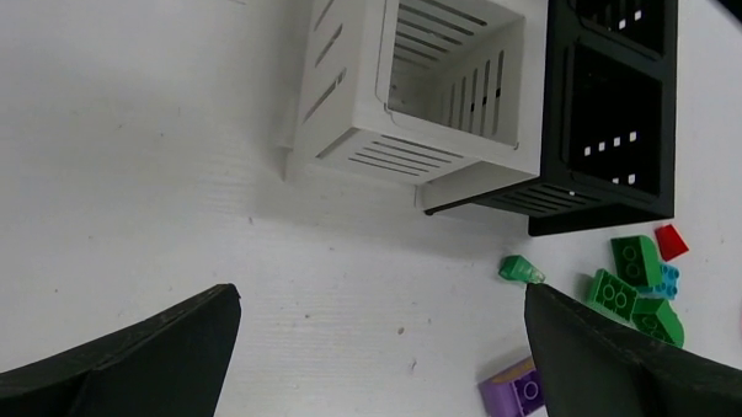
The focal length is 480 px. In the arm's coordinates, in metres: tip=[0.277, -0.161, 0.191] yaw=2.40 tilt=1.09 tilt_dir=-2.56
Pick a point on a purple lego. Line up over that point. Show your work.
Purple lego: pixel (512, 397)
Going straight down, the gripper lands at: (269, 303)
Offset right in the picture ≈ 0.181 m
Offset up in the picture ≈ -0.072 m
Picture right, in the arm's axes = (cos(yaw), sin(yaw)) = (cos(2.40), sin(2.40)) = (-0.737, 0.675)
Picture up, in the arm's axes = (-sin(yaw), cos(yaw)) = (-0.675, -0.737)
Move = offset right × picture right + offset up × picture up = 0.181 × (-0.737, 0.675) + (-0.072) × (-0.675, -0.737) = (-0.085, 0.175) m
Target = tip + move = (0.277, -0.161) + (-0.085, 0.175) = (0.192, 0.014) m
Distance to move = √((-0.085)² + 0.175²) = 0.195 m
Lined up before moving (within 0.02 m)? 0.195 ≥ 0.02, so no
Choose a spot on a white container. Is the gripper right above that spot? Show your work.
White container: pixel (422, 94)
Going straight down, the gripper lands at: (269, 303)
Offset right in the picture ≈ 0.098 m
Offset up in the picture ≈ 0.149 m
Picture right, in the arm's axes = (cos(yaw), sin(yaw)) = (cos(2.40), sin(2.40)) = (-0.737, 0.675)
Picture up, in the arm's axes = (-sin(yaw), cos(yaw)) = (-0.675, -0.737)
Move = offset right × picture right + offset up × picture up = 0.098 × (-0.737, 0.675) + 0.149 × (-0.675, -0.737) = (-0.173, -0.044) m
Target = tip + move = (0.277, -0.161) + (-0.173, -0.044) = (0.104, -0.205) m
Distance to move = √((-0.173)² + (-0.044)²) = 0.179 m
Lined up (within 0.02 m)? 0.179 ≥ 0.02, so no
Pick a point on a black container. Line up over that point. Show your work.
Black container: pixel (608, 137)
Going straight down, the gripper lands at: (269, 303)
Offset right in the picture ≈ 0.212 m
Offset up in the picture ≈ 0.114 m
Picture right, in the arm's axes = (cos(yaw), sin(yaw)) = (cos(2.40), sin(2.40)) = (-0.737, 0.675)
Picture up, in the arm's axes = (-sin(yaw), cos(yaw)) = (-0.675, -0.737)
Move = offset right × picture right + offset up × picture up = 0.212 × (-0.737, 0.675) + 0.114 × (-0.675, -0.737) = (-0.233, 0.059) m
Target = tip + move = (0.277, -0.161) + (-0.233, 0.059) = (0.044, -0.102) m
Distance to move = √((-0.233)² + 0.059²) = 0.240 m
Lined up before moving (within 0.02 m)? 0.240 ≥ 0.02, so no
